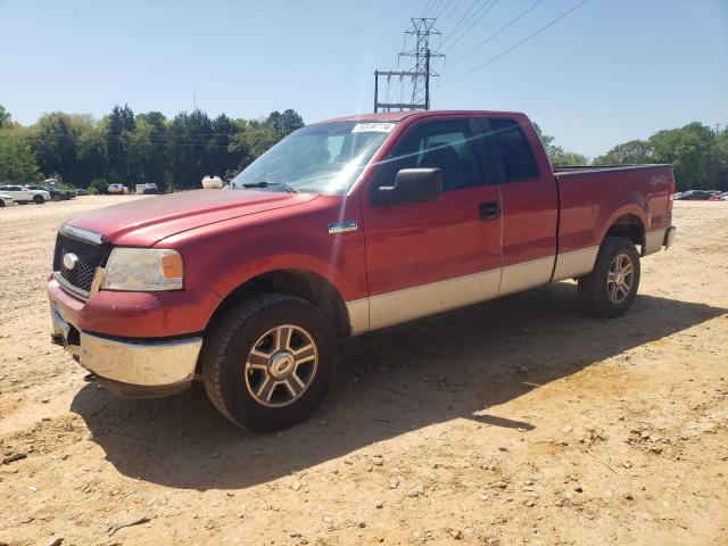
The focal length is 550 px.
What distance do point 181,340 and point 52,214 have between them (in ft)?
85.9

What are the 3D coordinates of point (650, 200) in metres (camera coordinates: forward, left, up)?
(5.69, -2.98, 0.75)

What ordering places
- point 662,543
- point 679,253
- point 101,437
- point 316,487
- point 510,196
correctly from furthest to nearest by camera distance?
point 679,253, point 510,196, point 101,437, point 316,487, point 662,543

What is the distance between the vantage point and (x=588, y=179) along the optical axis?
5008mm

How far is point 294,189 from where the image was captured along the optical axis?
381 cm

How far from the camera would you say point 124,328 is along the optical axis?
9.43 ft

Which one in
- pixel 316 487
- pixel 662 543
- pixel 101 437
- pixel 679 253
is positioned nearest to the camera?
pixel 662 543

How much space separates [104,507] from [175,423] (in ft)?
2.83

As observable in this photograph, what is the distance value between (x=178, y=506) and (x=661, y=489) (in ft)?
7.71

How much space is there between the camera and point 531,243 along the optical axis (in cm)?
455

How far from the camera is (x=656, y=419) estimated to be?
3.38m

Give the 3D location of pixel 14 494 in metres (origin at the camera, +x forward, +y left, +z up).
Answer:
(2.79, 1.78, -1.13)

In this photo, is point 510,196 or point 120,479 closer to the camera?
point 120,479

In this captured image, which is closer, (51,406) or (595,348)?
(51,406)

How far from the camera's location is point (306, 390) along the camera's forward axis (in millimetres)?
3389

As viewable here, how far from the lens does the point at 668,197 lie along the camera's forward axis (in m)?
5.98

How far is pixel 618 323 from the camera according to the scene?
5.35m

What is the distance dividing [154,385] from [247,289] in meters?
0.86

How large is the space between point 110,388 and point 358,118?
2629mm

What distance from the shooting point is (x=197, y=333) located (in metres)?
2.99

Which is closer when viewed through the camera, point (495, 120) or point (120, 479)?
point (120, 479)

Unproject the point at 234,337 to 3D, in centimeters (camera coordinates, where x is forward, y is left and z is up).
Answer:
(304, 72, -36)

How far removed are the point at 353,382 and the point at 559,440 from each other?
153cm
